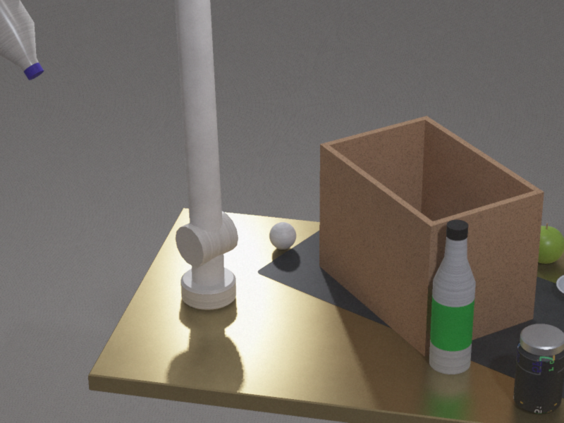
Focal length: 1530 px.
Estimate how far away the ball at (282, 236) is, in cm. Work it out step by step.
Physical size ≈ 4.4 cm
Opposite edges: (282, 222), (282, 249)
Size in pixels = 249 − 222 = 27 px
Distance = focal length × physical size ÷ size in pixels = 1530 × 4.4 ÷ 27 = 249.3 cm
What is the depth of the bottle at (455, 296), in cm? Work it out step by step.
Physical size ≈ 5.8 cm
Opposite edges: (432, 295), (473, 298)
Size in pixels = √((473 − 432)² + (298 − 295)²) = 41 px
Distance = focal length × physical size ÷ size in pixels = 1530 × 5.8 ÷ 41 = 216.4 cm
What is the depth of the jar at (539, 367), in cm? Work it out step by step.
Physical size ≈ 12.3 cm
Opposite edges: (536, 413), (543, 324)
Size in pixels = √((543 − 536)² + (413 − 324)²) = 89 px
Distance = focal length × physical size ÷ size in pixels = 1530 × 12.3 ÷ 89 = 211.4 cm
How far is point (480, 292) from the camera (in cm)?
224.9
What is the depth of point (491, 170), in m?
2.316
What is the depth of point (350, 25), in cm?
566.7
